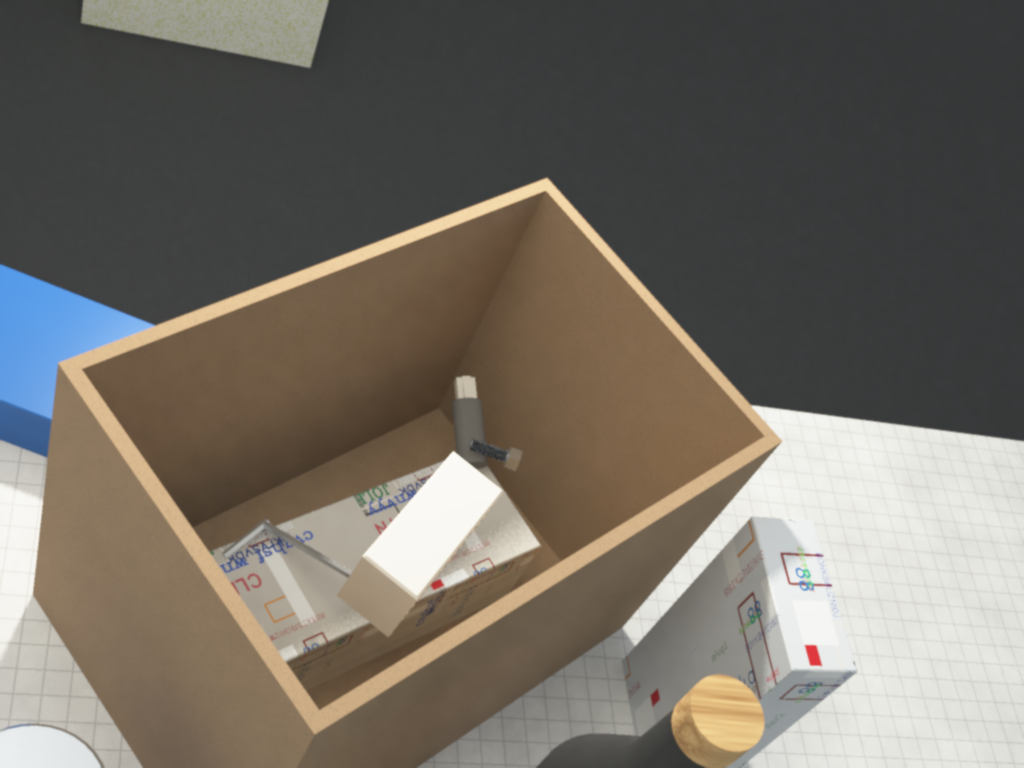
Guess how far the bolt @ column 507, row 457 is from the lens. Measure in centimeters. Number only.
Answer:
80.3
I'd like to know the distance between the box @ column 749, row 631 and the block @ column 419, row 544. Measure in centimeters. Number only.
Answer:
18.4
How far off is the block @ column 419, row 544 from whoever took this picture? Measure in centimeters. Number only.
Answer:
65.8
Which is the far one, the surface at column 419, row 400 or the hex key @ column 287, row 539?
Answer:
surface at column 419, row 400
